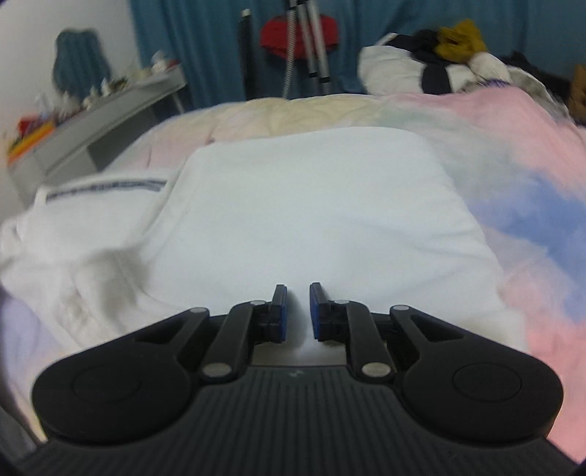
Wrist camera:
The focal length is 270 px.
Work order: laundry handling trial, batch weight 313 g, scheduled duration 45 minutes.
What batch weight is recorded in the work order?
313 g
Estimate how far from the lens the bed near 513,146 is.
28.8 cm
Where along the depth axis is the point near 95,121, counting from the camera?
104.2 cm
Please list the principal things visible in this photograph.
White cloth, pastel bedding, black gripper, blue curtain, cluttered surface
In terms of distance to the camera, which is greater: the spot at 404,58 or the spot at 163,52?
the spot at 163,52
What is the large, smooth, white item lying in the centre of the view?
It is a piece of white fabric, apparently a garment, laid out on the bedding.
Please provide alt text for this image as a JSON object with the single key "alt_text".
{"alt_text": "A black two-fingered gripper in front of a white cloth spread over pastel bedding, with a blurred room behind."}
